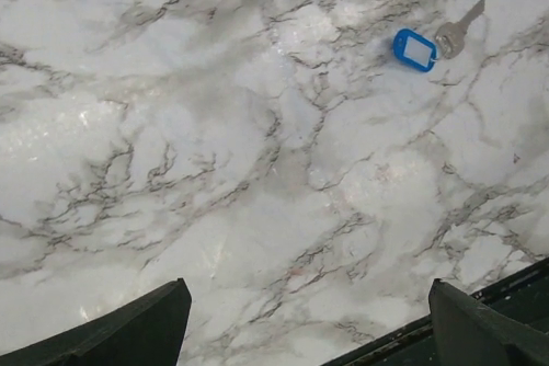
Which way, left or right, should the small silver key at (450, 34) be pushed, as seen from the camera, to bring it to the middle of the picture?
Left.
Starting from the centre of the picture, which direction leads away from the blue tag at (414, 50), left or right?
Left.
Which vertical line of a 3x3 composition grid lies closer to the small silver key at (450, 34): right or left?
Right.
